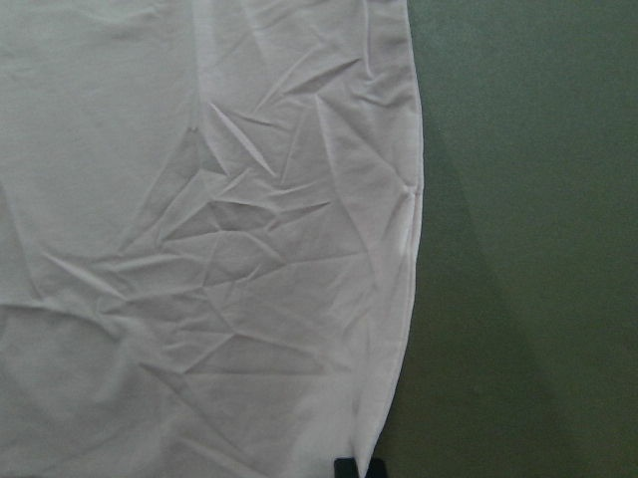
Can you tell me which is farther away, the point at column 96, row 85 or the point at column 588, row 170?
The point at column 96, row 85.
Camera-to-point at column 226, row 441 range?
Approximately 216 millimeters.
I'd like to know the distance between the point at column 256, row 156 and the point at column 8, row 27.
Approximately 173 millimeters.
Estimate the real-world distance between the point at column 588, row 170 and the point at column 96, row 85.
Approximately 254 millimeters.
